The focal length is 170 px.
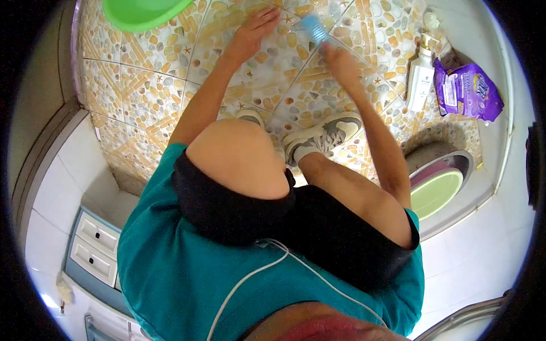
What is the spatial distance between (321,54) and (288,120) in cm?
24.1

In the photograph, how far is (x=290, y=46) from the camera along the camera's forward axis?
357mm

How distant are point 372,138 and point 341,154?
32.2cm

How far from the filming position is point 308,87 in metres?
0.450

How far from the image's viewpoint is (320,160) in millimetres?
394

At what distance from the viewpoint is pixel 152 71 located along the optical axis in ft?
1.272

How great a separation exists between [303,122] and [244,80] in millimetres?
231

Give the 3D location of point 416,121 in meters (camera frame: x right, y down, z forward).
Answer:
(0.517, -0.166, 0.456)

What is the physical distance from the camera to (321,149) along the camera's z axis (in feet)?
1.593

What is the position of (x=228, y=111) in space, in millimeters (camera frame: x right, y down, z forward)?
(-142, -177, 522)

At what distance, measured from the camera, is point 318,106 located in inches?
19.61

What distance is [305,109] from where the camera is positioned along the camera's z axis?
19.98 inches

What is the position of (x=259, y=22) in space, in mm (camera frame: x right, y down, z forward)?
(-34, -341, 304)

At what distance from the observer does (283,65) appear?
0.404 m

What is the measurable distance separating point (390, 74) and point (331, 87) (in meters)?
0.194

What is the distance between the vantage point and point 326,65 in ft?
1.258
